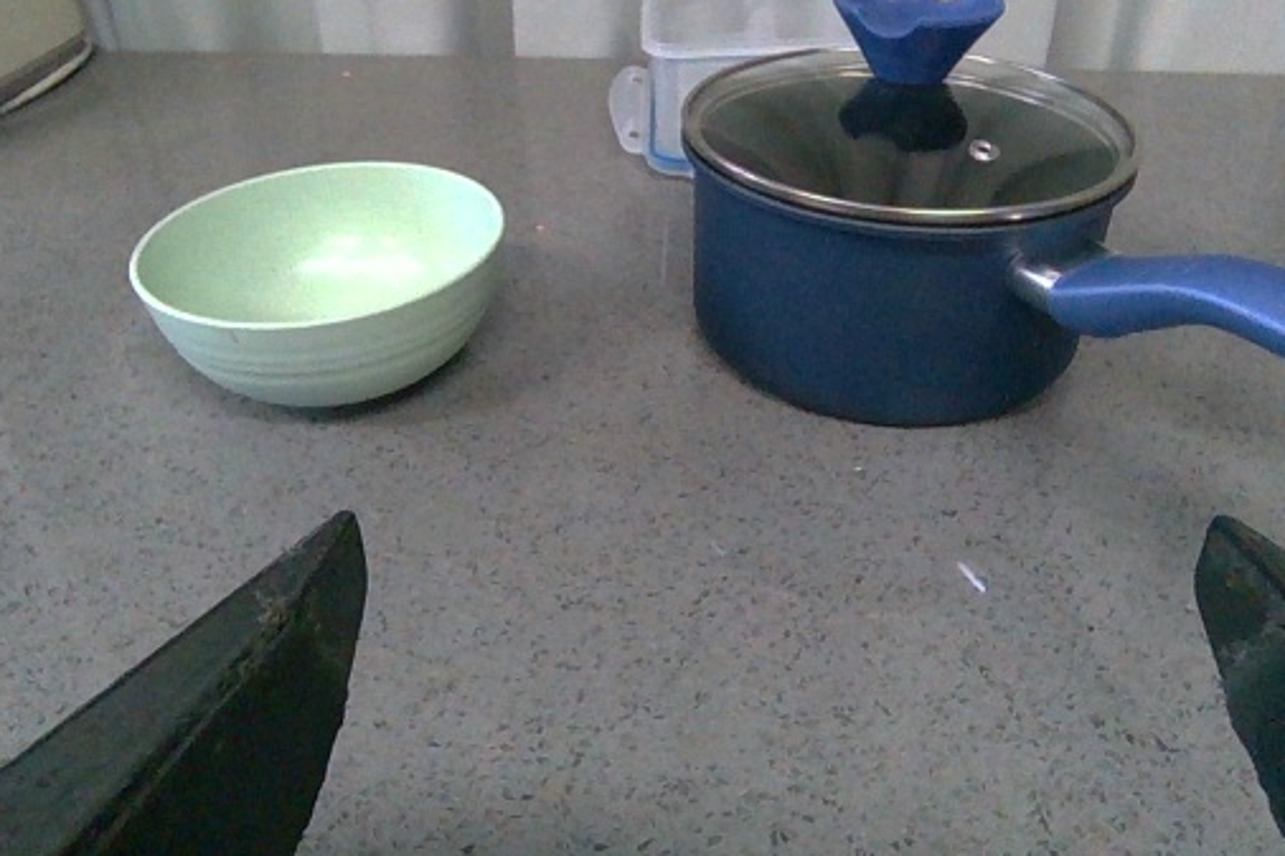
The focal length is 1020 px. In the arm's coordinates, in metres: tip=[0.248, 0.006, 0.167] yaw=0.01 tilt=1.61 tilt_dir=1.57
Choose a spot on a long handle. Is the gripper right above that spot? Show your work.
Long handle: at (1278, 331)
Spot straight below the gripper: below the picture
Offset right in the picture ≈ 0.145 m
Offset up in the picture ≈ 0.149 m
Picture right, in the arm's axes = (cos(yaw), sin(yaw)) = (cos(0.01), sin(0.01)) = (1.000, 0.010)
Picture up, in the arm's axes = (-sin(yaw), cos(yaw)) = (-0.010, 1.000)
Move = offset right × picture right + offset up × picture up = 0.145 × (1.000, 0.010) + 0.149 × (-0.010, 1.000) = (0.144, 0.150) m
New position = tip + move = (0.248, 0.006) + (0.144, 0.150) = (0.392, 0.156) m
Length of the move = √(0.144² + 0.150²) = 0.208 m
Lined up (within 0.02 m)? 0.208 ≥ 0.02, so no
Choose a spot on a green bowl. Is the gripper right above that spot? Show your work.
Green bowl: at (318, 278)
Spot straight below the gripper: below the picture
Offset right in the picture ≈ -0.165 m
Offset up in the picture ≈ 0.313 m
Picture right, in the arm's axes = (cos(yaw), sin(yaw)) = (cos(0.01), sin(0.01)) = (1.000, 0.010)
Picture up, in the arm's axes = (-sin(yaw), cos(yaw)) = (-0.010, 1.000)
Move = offset right × picture right + offset up × picture up = -0.165 × (1.000, 0.010) + 0.313 × (-0.010, 1.000) = (-0.168, 0.311) m
New position = tip + move = (0.248, 0.006) + (-0.168, 0.311) = (0.080, 0.317) m
Length of the move = √((-0.168)² + 0.311²) = 0.353 m
Lined up (within 0.02 m)? 0.353 ≥ 0.02, so no
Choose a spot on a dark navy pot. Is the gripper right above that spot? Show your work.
Dark navy pot: at (912, 237)
Spot straight below the gripper: below the picture
Offset right in the picture ≈ 0.065 m
Offset up in the picture ≈ 0.216 m
Picture right, in the arm's axes = (cos(yaw), sin(yaw)) = (cos(0.01), sin(0.01)) = (1.000, 0.010)
Picture up, in the arm's axes = (-sin(yaw), cos(yaw)) = (-0.010, 1.000)
Move = offset right × picture right + offset up × picture up = 0.065 × (1.000, 0.010) + 0.216 × (-0.010, 1.000) = (0.063, 0.217) m
New position = tip + move = (0.248, 0.006) + (0.063, 0.217) = (0.311, 0.223) m
Length of the move = √(0.063² + 0.217²) = 0.226 m
Lined up (within 0.02 m)? 0.226 ≥ 0.02, so no
